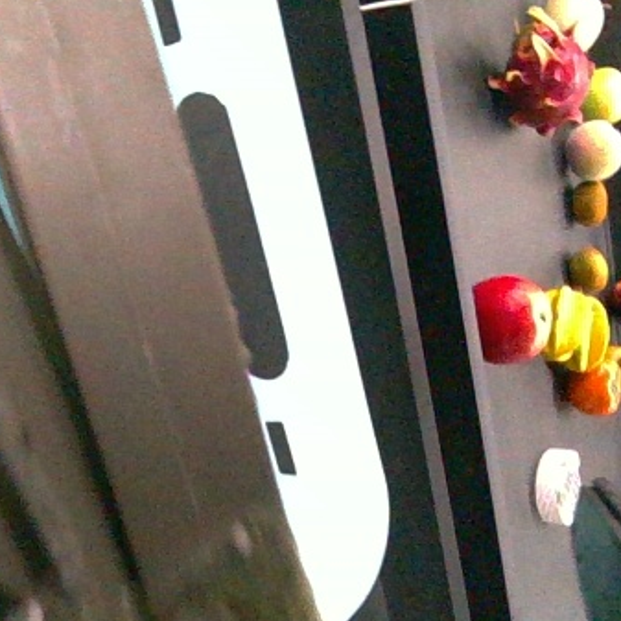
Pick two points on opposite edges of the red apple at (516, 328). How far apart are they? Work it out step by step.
Physical span ≈ 9.4 cm
Opposite edges: (508, 274), (521, 360)
Apparent span = √((521 − 508)² + (360 − 274)²) = 87 px
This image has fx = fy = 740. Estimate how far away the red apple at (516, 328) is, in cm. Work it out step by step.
Depth = focal length × physical span ÷ apparent span = 740 × 9.4 ÷ 87 = 80.0 cm
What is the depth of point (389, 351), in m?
0.583
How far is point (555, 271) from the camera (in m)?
1.046
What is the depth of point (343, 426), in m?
0.287
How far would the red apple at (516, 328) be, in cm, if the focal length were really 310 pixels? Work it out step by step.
Depth = focal length × physical span ÷ apparent span = 310 × 9.4 ÷ 87 = 33.5 cm
